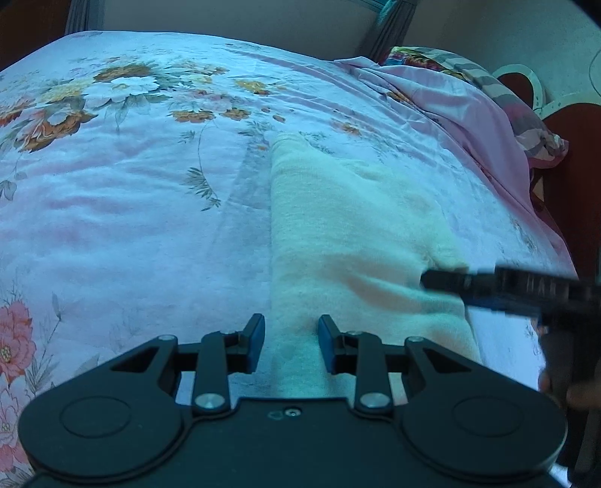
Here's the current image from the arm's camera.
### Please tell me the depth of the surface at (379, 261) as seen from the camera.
8.0 inches

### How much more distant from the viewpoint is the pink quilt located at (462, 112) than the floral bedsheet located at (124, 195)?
14.9 inches

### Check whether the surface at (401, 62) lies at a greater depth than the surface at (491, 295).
Yes

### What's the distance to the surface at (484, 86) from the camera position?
25.1 inches

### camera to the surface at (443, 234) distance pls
10.3 inches

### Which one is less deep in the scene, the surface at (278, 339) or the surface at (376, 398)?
The surface at (376, 398)

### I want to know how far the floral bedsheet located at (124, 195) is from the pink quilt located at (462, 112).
31.4 inches

